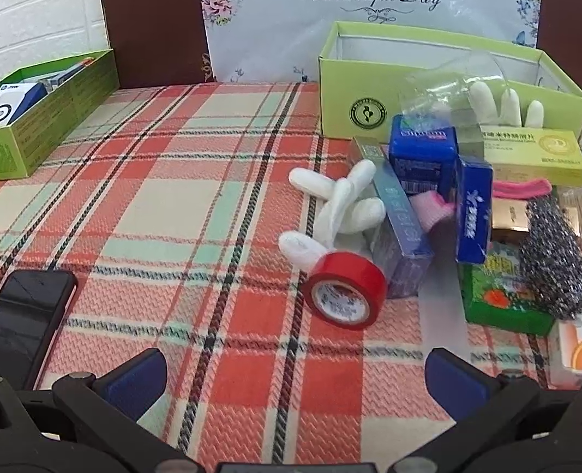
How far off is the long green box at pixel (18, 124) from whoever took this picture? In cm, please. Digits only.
36.2
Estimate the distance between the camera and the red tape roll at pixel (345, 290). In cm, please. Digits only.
22.5
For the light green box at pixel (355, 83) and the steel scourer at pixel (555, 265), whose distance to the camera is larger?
light green box
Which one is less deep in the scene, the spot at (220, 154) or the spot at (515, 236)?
spot at (515, 236)
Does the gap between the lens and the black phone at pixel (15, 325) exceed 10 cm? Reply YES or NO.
YES
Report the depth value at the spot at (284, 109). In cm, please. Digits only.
46.4
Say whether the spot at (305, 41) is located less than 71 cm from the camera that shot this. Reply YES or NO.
YES
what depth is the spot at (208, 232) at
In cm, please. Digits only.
30.9
